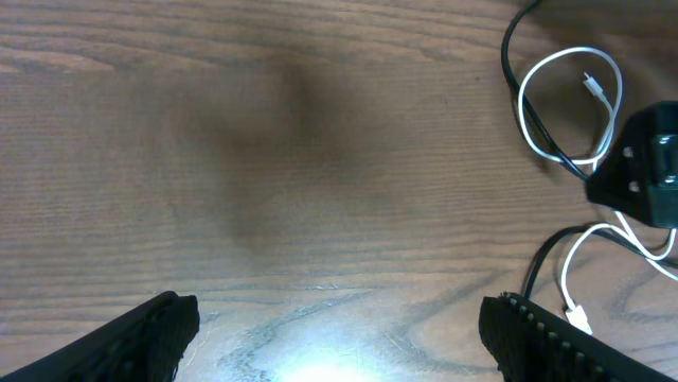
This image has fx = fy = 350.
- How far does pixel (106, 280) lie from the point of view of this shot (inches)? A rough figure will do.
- 9 inches
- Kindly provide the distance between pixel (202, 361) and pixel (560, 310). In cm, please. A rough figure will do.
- 28 centimetres
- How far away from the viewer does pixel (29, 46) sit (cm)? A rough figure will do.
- 24 centimetres
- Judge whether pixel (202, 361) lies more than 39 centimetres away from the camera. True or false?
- False
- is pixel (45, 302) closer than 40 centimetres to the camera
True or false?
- True
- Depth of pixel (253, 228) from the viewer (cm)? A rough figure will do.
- 25 centimetres
